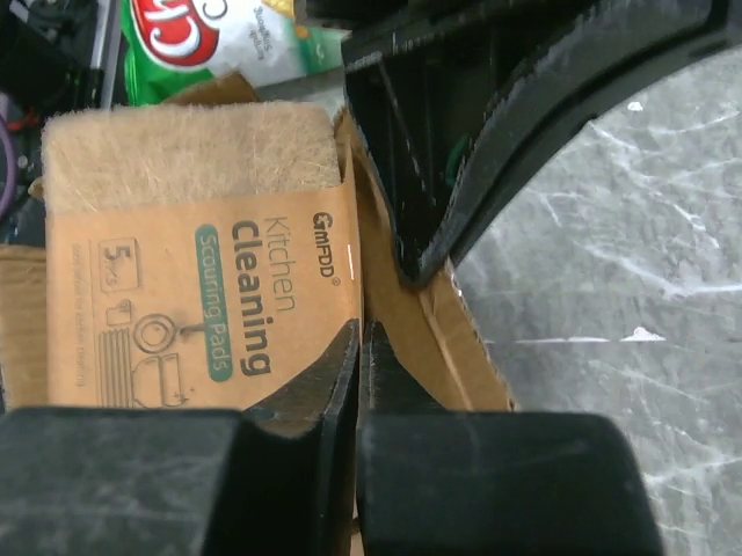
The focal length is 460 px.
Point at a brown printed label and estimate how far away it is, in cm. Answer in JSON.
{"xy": [187, 306], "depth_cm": 15.0}
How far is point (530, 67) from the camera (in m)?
0.093
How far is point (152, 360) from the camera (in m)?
0.146
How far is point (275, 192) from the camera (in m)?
0.161
